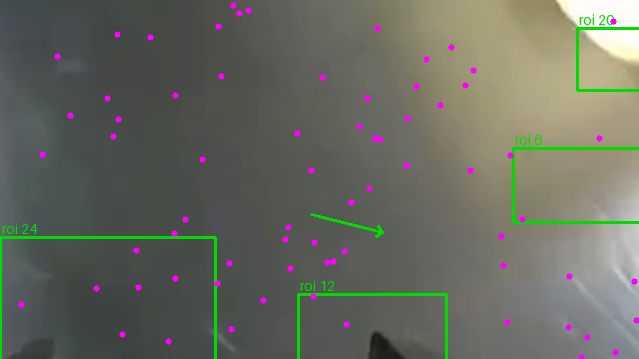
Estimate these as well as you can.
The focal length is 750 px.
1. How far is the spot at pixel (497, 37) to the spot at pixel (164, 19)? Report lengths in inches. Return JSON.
{"result_in": 3.2}
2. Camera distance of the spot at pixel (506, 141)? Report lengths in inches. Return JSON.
{"result_in": 7.3}
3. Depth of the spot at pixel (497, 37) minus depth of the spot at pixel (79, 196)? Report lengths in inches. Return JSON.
{"result_in": 2.0}
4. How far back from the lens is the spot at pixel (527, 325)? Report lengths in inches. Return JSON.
{"result_in": 6.4}
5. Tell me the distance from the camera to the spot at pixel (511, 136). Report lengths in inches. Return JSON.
{"result_in": 7.3}
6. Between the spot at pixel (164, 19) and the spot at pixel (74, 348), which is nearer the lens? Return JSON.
{"result": "spot at pixel (74, 348)"}
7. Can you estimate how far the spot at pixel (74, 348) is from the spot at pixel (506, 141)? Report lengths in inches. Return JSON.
{"result_in": 4.3}
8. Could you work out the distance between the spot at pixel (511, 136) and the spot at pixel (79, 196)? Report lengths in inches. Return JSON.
{"result_in": 3.9}
